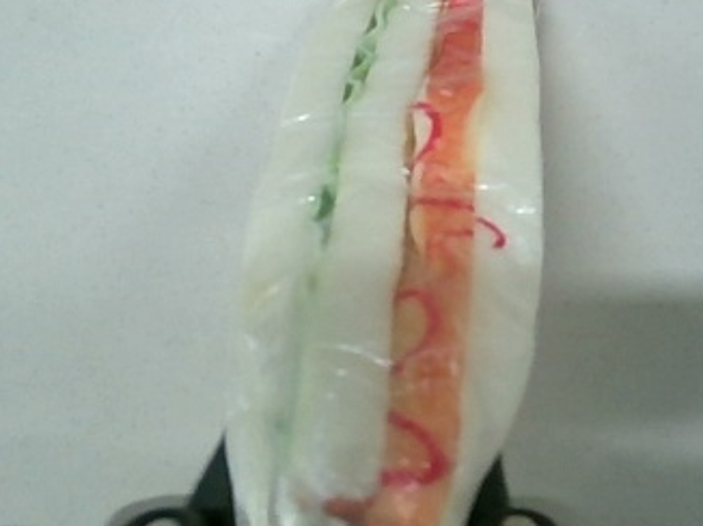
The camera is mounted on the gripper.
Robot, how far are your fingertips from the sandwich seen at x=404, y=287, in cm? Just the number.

4.9

